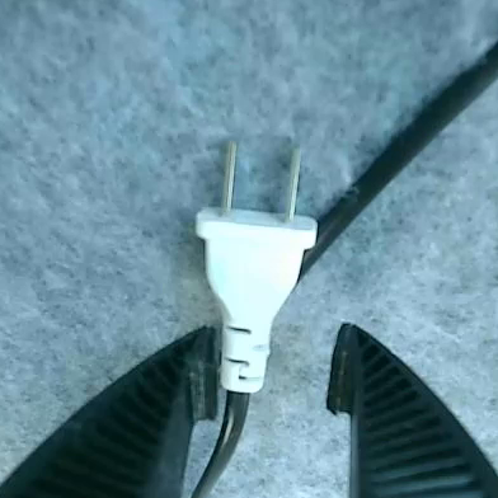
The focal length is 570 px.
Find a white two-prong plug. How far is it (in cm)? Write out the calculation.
Location: (255, 248)
Edge pixels: (206, 249), (296, 282)
Apparent size = sqrt((296 - 206)**2 + (282 - 249)**2) = 96 px
Actual size ~ 1.9 cm
Distance from the camera = focal length * actual size / apparent size = 570 * 1.9 / 96 = 11.3 cm
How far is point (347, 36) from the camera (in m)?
0.107
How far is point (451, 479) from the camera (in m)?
0.084
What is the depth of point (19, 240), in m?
0.127
